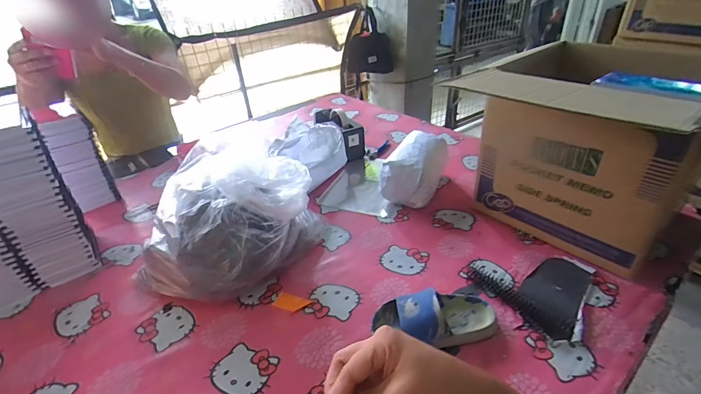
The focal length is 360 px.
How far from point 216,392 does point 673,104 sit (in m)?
0.658

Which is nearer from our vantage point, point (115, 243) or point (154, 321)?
point (154, 321)

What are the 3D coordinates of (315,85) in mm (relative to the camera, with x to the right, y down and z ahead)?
(-212, -682, 2217)

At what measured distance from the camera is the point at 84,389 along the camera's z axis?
489 mm

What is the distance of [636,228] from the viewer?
0.587 m

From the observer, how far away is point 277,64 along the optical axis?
1.993 meters

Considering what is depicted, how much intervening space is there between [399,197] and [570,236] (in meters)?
0.327

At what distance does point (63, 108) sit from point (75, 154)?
0.924ft

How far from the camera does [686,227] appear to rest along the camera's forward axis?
724 mm

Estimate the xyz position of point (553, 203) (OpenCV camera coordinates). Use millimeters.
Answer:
(354, 12, 634)

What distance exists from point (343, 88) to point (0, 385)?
83.46 inches

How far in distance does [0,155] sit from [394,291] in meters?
0.632

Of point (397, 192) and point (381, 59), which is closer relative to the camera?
point (397, 192)

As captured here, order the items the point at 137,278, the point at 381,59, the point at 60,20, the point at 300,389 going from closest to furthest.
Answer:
the point at 300,389 < the point at 137,278 < the point at 60,20 < the point at 381,59

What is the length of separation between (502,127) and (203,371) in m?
0.611

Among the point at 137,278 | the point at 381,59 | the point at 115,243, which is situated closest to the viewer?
the point at 137,278

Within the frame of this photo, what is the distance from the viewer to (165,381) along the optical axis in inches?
19.23

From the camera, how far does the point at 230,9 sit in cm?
169.9

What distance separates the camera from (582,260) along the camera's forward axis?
0.621m

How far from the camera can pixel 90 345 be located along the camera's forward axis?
546 mm

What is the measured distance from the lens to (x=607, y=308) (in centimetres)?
54.8

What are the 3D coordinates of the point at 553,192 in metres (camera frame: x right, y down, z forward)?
(0.350, -0.009, 0.626)

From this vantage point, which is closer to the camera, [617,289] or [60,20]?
[617,289]
